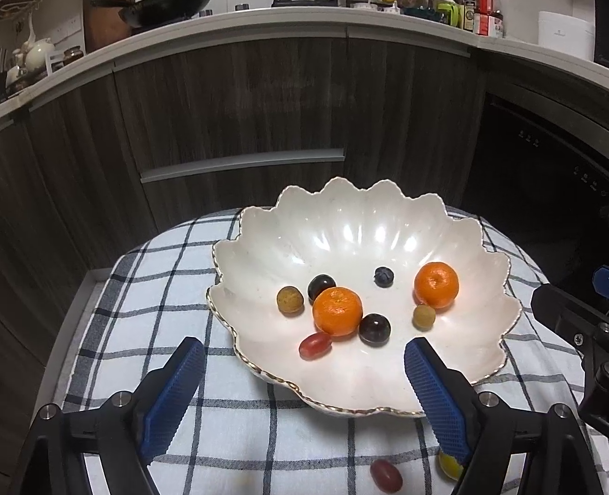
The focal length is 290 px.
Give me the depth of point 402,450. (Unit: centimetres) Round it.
17 cm.
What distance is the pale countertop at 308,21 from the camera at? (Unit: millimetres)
503 mm.
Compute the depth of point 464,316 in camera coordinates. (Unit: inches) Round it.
10 in.
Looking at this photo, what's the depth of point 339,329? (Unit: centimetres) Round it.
24 cm.
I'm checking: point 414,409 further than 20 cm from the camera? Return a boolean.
False
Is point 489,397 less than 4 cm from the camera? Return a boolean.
False
